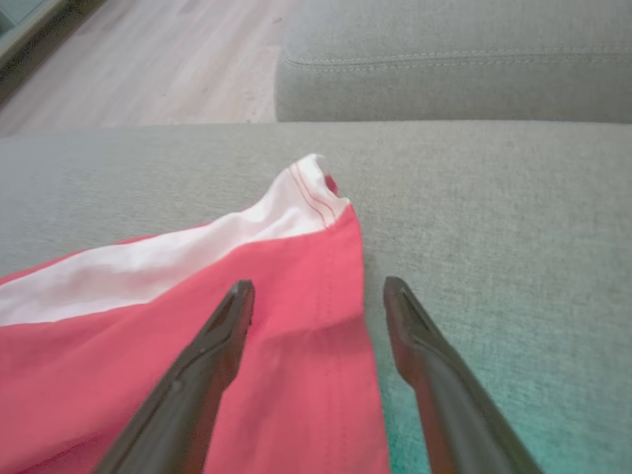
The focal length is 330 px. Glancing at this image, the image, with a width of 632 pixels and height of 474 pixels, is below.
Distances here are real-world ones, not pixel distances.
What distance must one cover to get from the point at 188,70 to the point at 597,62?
47.43 inches

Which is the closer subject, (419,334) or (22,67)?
(419,334)

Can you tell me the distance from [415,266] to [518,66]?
22.9cm

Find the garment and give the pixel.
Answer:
(155,329)

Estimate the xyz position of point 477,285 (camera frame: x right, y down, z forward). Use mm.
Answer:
(63, 19, 125)

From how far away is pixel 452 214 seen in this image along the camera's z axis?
0.15 metres

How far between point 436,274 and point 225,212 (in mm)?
120

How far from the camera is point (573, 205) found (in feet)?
0.45

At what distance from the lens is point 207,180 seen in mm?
214

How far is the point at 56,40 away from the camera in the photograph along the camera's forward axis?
1851 millimetres

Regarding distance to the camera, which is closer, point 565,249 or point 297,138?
point 565,249

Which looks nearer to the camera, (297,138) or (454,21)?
(297,138)

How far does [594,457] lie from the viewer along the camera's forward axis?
3.36 inches

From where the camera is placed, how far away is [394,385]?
4.36 inches

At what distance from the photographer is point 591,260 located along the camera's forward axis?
4.71 inches

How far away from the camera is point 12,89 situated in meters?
1.68

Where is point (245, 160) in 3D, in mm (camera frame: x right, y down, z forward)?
(-46, -49, 217)

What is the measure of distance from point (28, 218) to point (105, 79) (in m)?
1.40
